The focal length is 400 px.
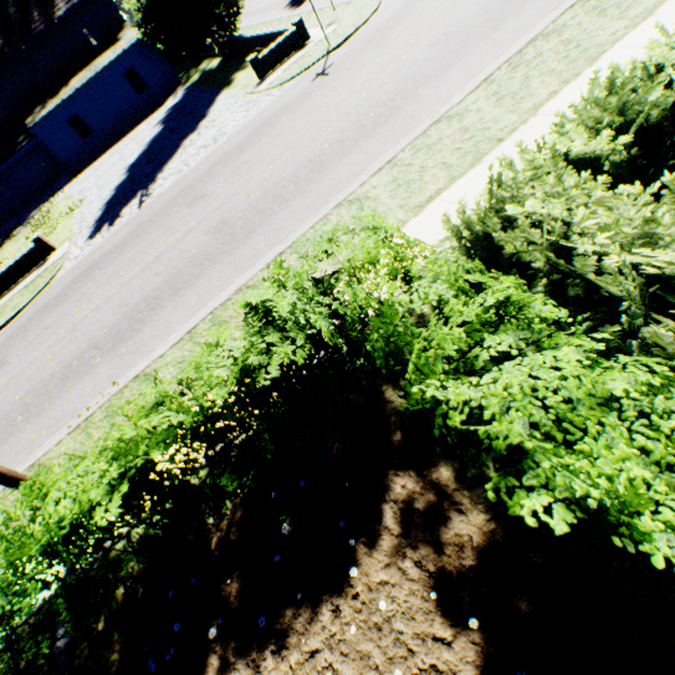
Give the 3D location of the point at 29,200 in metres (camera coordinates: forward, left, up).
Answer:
(29.30, 24.19, 10.75)

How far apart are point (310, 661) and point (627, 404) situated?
3.57 m

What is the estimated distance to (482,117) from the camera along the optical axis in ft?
24.7

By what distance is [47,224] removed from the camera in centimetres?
2029

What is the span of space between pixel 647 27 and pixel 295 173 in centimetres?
718

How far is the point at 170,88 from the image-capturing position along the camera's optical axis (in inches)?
1082

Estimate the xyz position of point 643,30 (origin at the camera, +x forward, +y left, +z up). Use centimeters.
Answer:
(689, -516, 523)

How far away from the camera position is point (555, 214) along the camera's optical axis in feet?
13.7

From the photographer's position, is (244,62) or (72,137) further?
(72,137)

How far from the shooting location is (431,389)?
2832mm

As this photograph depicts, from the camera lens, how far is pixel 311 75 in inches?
563

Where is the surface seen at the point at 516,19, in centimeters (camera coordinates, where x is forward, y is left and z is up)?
(948, -424, 760)

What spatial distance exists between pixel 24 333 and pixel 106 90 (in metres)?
22.1

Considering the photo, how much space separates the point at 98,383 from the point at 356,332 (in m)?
7.02

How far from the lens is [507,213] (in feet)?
14.7

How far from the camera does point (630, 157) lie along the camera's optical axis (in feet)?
15.3

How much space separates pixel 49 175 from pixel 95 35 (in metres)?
15.4

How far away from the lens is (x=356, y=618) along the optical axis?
3.88 meters

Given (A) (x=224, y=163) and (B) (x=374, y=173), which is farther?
(A) (x=224, y=163)

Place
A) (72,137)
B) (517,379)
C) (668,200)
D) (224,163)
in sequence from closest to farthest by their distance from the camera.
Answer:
1. (517,379)
2. (668,200)
3. (224,163)
4. (72,137)

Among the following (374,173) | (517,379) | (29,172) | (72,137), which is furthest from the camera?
(29,172)

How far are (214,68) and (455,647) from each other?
3065 cm

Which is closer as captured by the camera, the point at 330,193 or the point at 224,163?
the point at 330,193
